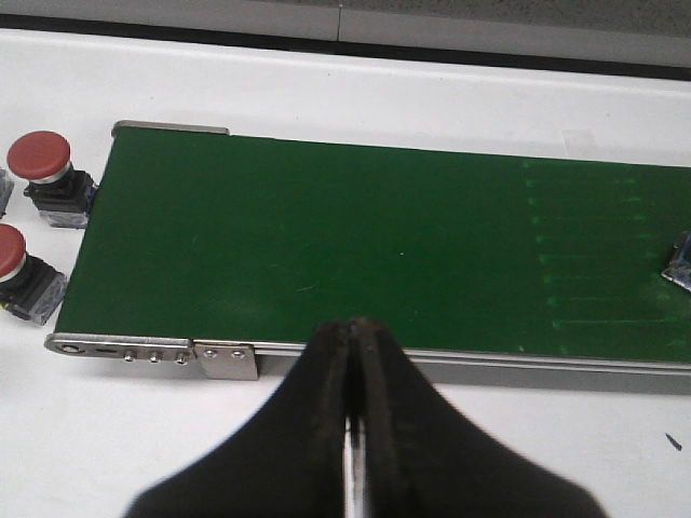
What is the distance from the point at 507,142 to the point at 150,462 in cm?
37.9

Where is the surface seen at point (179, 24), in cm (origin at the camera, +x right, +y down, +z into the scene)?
(-15.5, -19.8, 49.9)

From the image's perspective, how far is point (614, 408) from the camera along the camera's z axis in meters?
0.37

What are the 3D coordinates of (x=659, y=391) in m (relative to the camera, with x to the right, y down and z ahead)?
(0.222, 0.109, 0.381)

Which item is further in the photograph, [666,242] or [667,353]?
[666,242]

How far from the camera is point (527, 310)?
326mm

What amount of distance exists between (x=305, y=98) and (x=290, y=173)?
149 mm

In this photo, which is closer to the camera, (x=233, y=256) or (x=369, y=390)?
(x=369, y=390)

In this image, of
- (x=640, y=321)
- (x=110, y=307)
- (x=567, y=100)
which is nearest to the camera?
(x=110, y=307)

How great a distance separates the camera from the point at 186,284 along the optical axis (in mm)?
316

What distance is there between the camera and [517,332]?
31.8cm

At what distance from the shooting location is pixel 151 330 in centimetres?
30.0

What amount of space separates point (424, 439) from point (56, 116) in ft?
1.57

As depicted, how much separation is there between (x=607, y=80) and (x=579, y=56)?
3.7cm

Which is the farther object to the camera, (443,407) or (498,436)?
(498,436)

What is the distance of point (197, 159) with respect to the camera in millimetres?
361

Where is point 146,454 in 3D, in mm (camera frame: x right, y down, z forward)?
(-124, 135, 333)

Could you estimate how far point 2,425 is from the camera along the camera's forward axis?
0.33 m

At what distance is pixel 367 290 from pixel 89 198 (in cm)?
21.8

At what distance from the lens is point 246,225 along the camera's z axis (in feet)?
1.11

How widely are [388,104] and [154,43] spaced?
0.739ft

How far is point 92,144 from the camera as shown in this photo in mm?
441

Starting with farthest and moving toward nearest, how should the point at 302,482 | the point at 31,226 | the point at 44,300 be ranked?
the point at 31,226
the point at 44,300
the point at 302,482
